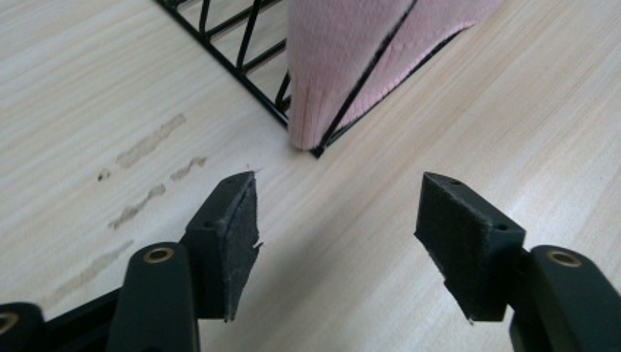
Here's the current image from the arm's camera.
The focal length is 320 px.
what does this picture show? an open black gripper above a pale wood-look surface, facing the corner of a black wire rack or basket with something soft and pink in it.
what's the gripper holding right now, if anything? nothing, it's open and empty
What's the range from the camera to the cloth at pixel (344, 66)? approximately 4.6 inches
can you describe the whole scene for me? two black gripper fingers with rough dark pads reach in from the bottom corners, open over a light wood-grain surface. at the top, the corner of a black wire frame sits on the surface with pink fabric-like material in it. there are a few brownish smudges on the surface to the left.
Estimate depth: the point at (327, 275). approximately 5.7 inches
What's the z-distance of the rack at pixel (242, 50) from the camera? approximately 6.4 inches
